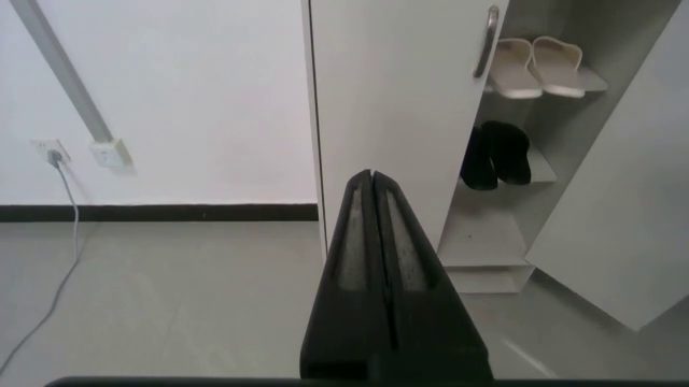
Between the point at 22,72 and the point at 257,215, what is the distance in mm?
583

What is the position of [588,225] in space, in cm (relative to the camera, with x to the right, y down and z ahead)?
(43.7, 4.8, 62.5)

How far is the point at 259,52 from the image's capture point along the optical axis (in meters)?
0.69

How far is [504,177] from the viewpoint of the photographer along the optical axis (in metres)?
0.67

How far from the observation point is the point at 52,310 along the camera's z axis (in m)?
0.85

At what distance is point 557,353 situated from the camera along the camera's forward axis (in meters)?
0.77

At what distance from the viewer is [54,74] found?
70.8 cm

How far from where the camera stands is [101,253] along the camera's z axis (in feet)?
3.11

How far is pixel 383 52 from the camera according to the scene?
42.9 cm

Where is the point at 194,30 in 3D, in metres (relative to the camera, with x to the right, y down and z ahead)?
(-0.278, -0.315, 0.662)

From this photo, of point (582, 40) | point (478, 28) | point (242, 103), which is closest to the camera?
point (478, 28)

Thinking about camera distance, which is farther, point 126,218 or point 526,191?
point 126,218

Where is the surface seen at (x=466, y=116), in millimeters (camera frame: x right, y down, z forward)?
(175, -115, 497)

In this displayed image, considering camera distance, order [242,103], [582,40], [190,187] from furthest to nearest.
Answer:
[190,187] → [242,103] → [582,40]

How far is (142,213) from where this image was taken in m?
0.99

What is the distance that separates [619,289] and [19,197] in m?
1.44

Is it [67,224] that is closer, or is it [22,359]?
[22,359]

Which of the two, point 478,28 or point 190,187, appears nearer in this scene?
point 478,28

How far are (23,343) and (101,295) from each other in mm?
169

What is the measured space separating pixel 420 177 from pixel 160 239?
757 mm

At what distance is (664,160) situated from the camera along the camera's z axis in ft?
1.64

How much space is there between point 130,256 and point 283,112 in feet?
1.89

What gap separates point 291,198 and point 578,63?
691 millimetres
